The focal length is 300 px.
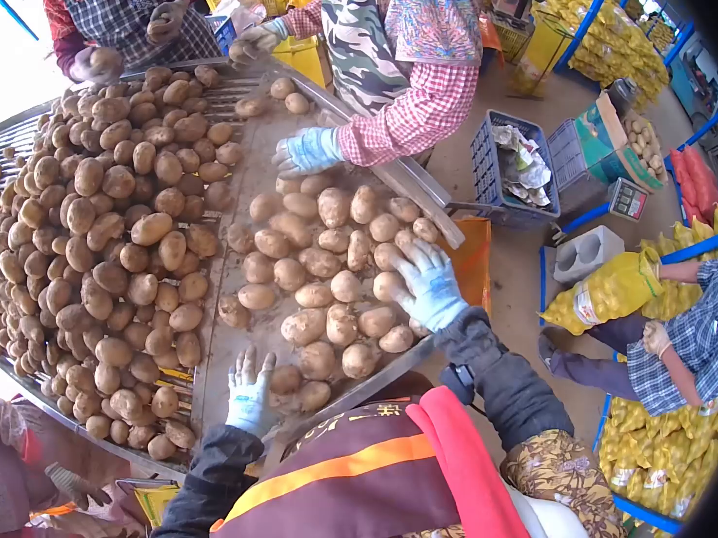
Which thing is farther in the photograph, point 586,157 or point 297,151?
point 586,157

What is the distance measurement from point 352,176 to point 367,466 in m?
0.517

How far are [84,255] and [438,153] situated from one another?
1387 millimetres

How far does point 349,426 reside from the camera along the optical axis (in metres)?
0.306

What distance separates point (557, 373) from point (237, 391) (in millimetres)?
1278

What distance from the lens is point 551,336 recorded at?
1.209m

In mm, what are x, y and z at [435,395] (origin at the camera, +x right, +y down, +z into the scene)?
(93, 145, 318)

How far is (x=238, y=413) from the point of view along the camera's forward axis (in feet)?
1.289

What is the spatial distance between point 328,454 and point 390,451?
6.9cm

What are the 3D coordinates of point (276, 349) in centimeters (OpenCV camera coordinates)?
(-15.1, 15.1, 52.9)

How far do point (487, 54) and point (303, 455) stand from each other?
2.029 m

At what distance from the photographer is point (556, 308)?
44.09 inches

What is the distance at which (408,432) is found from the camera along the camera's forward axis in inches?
10.97

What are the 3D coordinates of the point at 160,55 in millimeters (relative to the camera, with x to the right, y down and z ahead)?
(-510, -597, 524)

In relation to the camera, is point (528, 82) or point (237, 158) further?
point (528, 82)

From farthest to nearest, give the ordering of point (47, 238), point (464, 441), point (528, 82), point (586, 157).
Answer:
1. point (528, 82)
2. point (586, 157)
3. point (47, 238)
4. point (464, 441)

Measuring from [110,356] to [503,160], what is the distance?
5.033 ft

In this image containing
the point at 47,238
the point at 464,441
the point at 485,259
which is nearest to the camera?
the point at 464,441

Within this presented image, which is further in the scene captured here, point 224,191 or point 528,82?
point 528,82

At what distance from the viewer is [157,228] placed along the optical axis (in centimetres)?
41.9

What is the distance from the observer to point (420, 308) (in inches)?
17.55

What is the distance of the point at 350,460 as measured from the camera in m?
0.243

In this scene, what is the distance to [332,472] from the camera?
0.750ft
